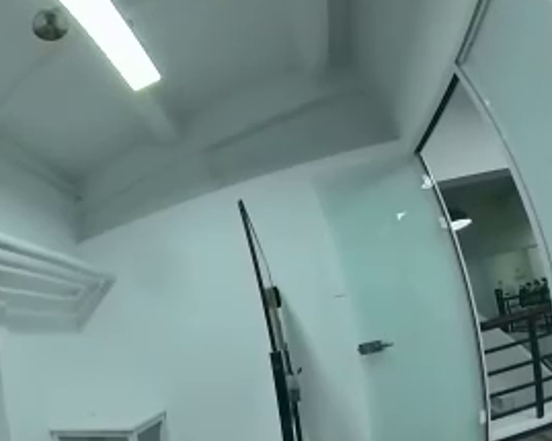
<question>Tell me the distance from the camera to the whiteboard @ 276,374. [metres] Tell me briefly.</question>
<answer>Somewhere near 0.99 metres.</answer>
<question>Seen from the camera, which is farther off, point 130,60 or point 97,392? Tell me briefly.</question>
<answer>Point 97,392, by depth.</answer>
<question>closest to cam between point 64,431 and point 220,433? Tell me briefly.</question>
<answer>Point 64,431 is closer.</answer>
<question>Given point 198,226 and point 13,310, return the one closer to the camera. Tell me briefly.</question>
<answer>That's point 13,310.</answer>
